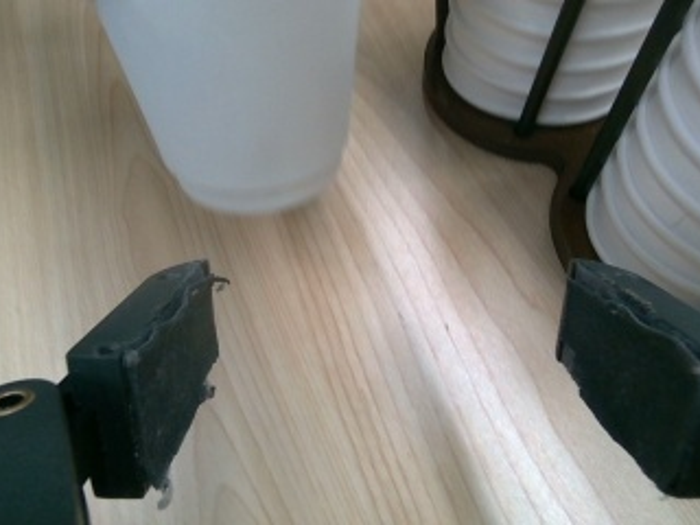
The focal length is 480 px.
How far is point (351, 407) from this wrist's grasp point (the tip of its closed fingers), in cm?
7.1

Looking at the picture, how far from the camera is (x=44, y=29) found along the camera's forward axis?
0.284m

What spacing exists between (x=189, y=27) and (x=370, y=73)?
14.6 centimetres

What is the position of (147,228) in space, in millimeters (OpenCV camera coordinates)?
(-90, -15, 211)

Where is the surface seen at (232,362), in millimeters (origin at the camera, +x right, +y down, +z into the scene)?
(-44, 38, 179)

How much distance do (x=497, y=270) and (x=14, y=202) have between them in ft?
0.735

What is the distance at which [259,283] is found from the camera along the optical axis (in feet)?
0.636

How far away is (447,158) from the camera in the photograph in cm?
21.5

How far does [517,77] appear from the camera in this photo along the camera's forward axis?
0.185 m

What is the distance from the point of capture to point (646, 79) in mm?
138

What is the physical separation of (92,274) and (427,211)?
0.146 metres

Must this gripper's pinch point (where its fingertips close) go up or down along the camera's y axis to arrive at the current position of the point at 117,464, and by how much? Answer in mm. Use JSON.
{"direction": "down", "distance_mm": 22}

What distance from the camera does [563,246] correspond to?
0.596ft

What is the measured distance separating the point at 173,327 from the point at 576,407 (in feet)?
0.465

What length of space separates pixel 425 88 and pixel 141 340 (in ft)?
0.656

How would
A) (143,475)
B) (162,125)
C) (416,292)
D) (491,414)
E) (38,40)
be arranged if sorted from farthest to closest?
(38,40) > (416,292) > (491,414) > (162,125) > (143,475)

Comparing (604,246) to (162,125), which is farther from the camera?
(604,246)

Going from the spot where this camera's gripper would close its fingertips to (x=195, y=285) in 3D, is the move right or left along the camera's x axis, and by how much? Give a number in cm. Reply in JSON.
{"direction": "left", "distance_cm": 3.7}

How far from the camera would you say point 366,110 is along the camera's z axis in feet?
0.761

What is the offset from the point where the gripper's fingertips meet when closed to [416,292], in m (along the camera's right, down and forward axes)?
(0.018, 0.003, 0.074)

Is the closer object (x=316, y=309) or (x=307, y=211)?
(x=316, y=309)

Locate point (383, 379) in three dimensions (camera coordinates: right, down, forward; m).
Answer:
(0.012, 0.042, 0.172)

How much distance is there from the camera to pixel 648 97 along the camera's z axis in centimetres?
14.0

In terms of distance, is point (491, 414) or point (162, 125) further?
point (491, 414)

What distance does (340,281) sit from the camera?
0.191 metres

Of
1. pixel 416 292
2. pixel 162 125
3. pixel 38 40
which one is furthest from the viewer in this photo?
pixel 38 40

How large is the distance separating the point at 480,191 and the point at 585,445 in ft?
0.347
